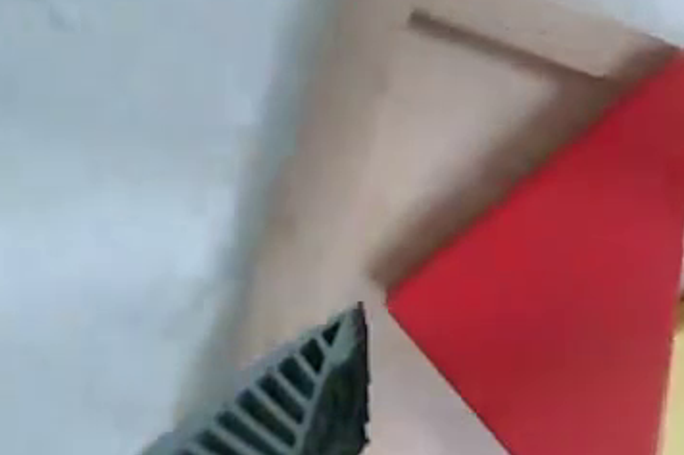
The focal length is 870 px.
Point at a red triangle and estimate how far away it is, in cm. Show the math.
Position in the image: (540, 311)
Edges: (397, 286), (674, 321)
Apparent span = sqrt((674 - 397)^2 + (321 - 286)^2) = 279 px
Actual span ≈ 4.9 cm
Distance = focal length * actual span / apparent span = 870 * 4.9 / 279 = 15.3 cm
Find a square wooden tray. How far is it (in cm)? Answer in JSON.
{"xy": [460, 71], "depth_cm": 15.4}
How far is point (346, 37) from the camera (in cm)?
14.8
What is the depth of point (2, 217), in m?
0.143
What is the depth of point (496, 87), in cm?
15.6
